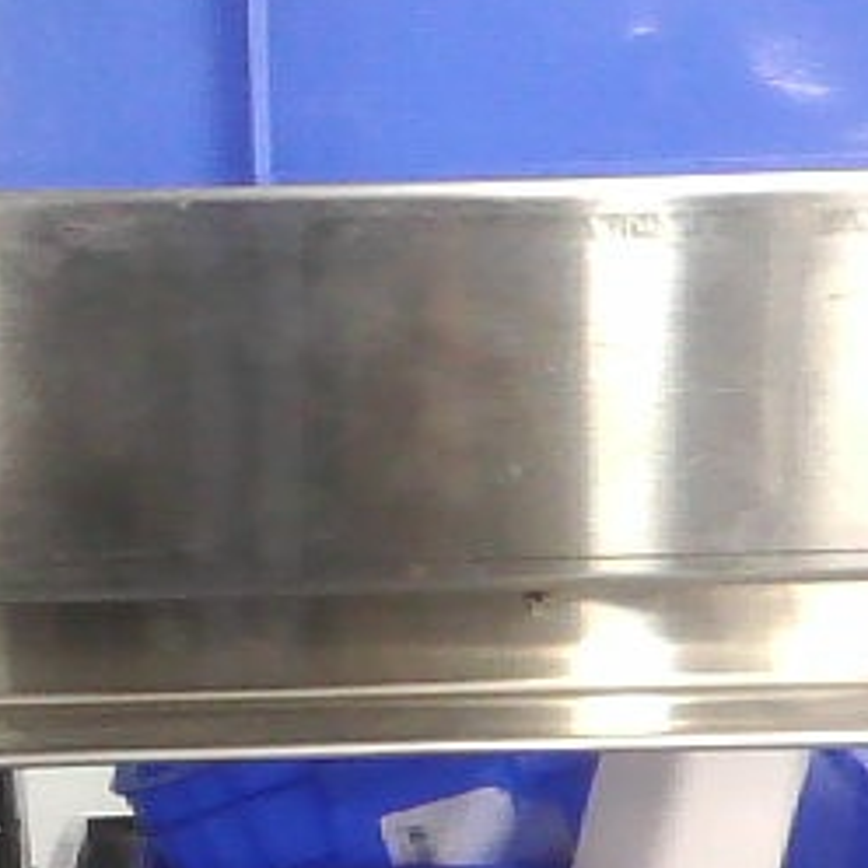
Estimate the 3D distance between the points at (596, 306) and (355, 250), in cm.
4.1
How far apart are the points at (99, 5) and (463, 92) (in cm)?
6.3
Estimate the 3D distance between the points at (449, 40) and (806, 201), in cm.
6.5
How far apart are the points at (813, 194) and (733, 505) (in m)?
0.053
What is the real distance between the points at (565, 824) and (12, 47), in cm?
71.2
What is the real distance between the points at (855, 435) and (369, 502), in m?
0.083
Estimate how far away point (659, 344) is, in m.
0.287
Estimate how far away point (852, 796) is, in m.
1.146
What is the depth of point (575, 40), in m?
0.290
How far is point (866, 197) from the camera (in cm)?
28.4
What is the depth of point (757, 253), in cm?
28.4
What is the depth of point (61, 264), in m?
0.283
